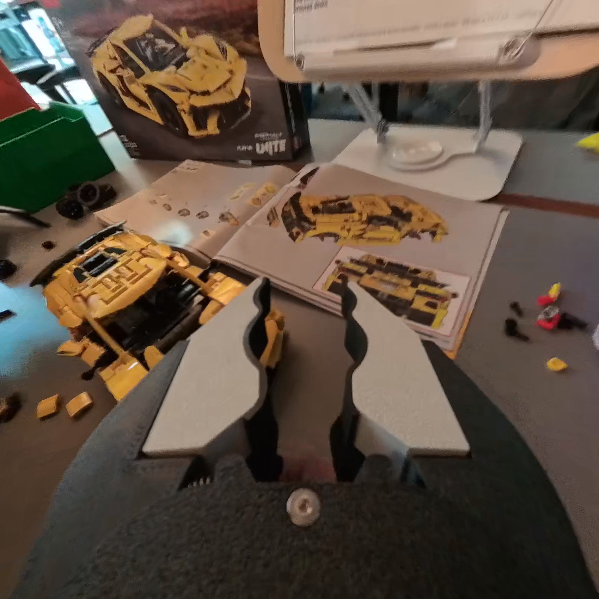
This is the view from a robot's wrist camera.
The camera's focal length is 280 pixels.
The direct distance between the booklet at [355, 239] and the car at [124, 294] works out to 22 centimetres.
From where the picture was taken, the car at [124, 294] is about 23 centimetres away.
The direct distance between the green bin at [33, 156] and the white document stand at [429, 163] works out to 63 centimetres.
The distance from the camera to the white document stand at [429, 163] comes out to 37 centimetres.
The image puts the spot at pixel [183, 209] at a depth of 43 centimetres.
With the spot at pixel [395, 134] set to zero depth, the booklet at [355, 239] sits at -13 centimetres.
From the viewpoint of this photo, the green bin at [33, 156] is 50 centimetres away.
